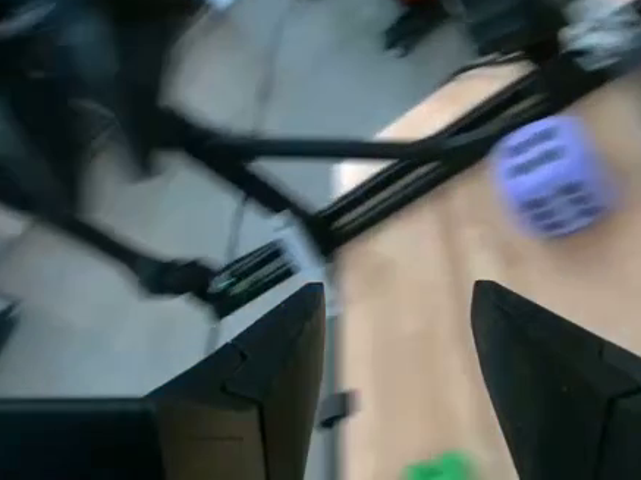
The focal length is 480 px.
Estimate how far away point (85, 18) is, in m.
0.163
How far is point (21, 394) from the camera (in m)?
4.062
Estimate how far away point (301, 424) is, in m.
0.080
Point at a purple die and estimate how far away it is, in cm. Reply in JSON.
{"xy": [553, 173], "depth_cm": 39.2}
